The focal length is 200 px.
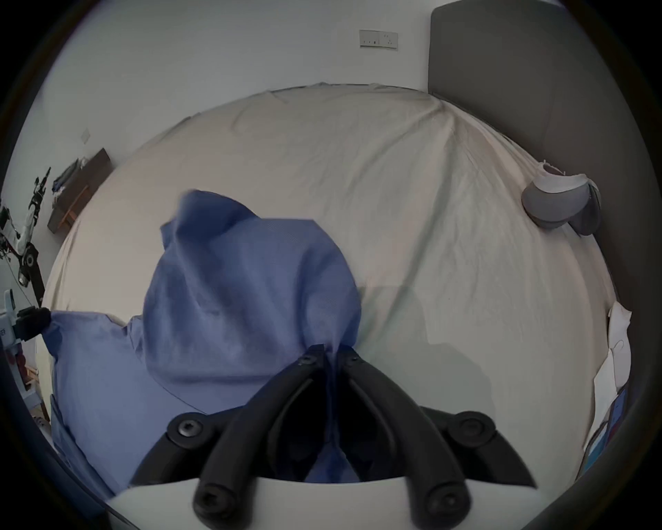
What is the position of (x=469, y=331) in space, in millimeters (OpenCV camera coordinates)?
(89, 42, 100)

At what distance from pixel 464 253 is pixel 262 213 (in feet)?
0.564

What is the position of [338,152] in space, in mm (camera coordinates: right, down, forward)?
(9, -137, 212)

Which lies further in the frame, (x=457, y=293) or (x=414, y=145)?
(x=414, y=145)

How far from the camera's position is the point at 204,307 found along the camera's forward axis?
0.418 feet

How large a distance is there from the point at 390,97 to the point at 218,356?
66.7 cm

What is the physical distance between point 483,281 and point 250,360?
17.4 cm

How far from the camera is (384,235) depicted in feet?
0.466

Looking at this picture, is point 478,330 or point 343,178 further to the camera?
point 343,178

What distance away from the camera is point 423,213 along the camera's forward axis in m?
0.153

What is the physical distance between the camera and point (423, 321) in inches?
4.23

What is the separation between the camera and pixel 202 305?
0.128m

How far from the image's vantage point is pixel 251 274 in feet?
0.459

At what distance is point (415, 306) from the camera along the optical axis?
0.113 m

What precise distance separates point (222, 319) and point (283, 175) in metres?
0.152

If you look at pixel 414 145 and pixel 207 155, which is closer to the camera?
pixel 414 145

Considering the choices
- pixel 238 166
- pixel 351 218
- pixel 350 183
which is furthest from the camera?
pixel 238 166

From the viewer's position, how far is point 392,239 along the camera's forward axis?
140 millimetres

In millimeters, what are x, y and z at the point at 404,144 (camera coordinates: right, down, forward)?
(101, -166, 224)

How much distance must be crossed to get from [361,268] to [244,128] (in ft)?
1.227

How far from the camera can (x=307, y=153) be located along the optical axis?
215 millimetres

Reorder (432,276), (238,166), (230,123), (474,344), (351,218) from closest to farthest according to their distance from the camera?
1. (474,344)
2. (432,276)
3. (351,218)
4. (238,166)
5. (230,123)

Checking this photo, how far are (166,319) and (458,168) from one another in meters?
0.355
